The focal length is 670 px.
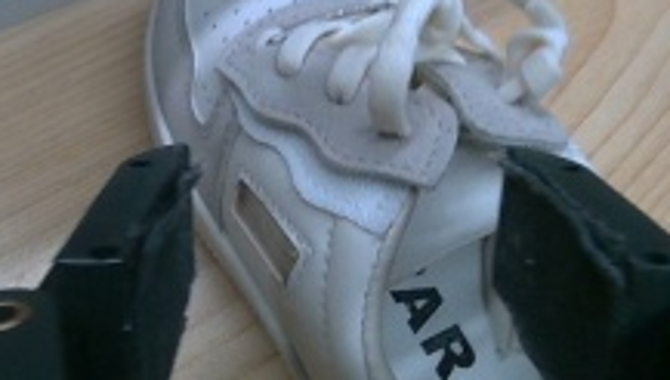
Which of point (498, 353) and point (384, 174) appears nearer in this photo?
point (384, 174)

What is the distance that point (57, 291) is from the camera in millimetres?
72

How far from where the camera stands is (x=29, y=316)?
0.218 ft

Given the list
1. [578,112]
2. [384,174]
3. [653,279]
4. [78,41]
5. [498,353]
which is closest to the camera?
[653,279]

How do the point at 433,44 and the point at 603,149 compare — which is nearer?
the point at 433,44

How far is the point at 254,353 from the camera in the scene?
6.42 inches

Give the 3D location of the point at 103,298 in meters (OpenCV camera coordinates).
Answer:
(-0.025, 0.012, 0.072)

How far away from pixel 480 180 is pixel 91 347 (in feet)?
0.26

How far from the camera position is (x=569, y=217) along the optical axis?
8.4 centimetres

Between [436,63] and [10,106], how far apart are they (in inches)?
4.75

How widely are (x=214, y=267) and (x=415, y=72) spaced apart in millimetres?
75

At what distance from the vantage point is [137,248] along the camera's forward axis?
0.248 ft

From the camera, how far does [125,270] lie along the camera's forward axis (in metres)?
0.07

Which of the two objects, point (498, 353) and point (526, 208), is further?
point (498, 353)

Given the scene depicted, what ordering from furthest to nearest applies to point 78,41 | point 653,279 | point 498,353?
point 78,41, point 498,353, point 653,279

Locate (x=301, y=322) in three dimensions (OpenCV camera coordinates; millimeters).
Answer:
(-6, 24, 123)

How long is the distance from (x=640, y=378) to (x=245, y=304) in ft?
0.35

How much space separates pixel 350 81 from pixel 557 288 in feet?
0.18

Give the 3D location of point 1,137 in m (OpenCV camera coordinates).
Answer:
(-0.090, -0.014, 0.174)

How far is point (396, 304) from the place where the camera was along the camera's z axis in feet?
0.49

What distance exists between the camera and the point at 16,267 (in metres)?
0.16

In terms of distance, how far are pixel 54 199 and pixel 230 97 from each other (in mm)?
64

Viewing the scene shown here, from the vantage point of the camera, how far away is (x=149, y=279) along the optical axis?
0.253ft
